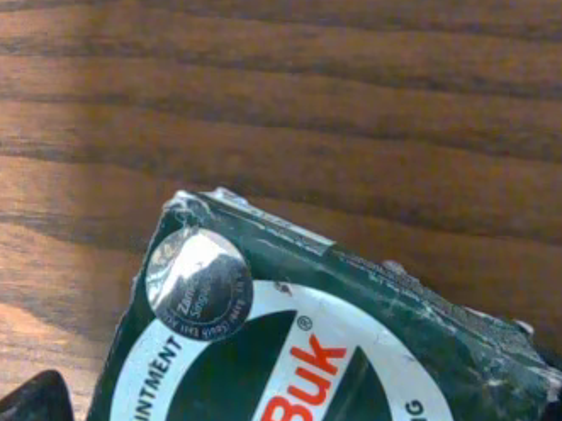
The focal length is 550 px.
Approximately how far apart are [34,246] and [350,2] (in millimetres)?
83

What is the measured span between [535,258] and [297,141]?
1.88 inches

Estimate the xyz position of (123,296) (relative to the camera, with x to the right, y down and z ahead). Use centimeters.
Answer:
(-3.3, 1.8, 11.6)

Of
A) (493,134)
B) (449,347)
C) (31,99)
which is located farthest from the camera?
(31,99)

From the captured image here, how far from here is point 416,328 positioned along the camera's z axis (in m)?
0.076

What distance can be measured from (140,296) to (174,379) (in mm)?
14

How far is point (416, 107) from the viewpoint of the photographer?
100 millimetres

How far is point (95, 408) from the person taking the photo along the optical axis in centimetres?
8.8

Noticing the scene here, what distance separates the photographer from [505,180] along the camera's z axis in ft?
0.319

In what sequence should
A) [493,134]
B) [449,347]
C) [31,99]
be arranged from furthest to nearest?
[31,99] > [493,134] > [449,347]

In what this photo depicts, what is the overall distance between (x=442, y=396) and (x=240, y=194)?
0.053 m

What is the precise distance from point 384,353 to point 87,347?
7.0 centimetres

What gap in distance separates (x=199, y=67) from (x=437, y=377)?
7.2 cm

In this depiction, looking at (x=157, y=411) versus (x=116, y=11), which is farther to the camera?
(x=116, y=11)

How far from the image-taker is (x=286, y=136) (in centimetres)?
10.6

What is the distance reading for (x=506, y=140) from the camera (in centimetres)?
9.7

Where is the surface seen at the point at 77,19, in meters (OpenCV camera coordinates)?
(-0.042, -0.040, 0.114)

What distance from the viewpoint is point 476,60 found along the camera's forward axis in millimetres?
97

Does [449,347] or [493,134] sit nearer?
[449,347]

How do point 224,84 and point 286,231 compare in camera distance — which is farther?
point 224,84

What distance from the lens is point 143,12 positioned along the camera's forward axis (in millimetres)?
111

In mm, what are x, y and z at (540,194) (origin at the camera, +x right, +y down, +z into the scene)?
(46, -3, 96)

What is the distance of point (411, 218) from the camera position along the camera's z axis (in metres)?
0.101
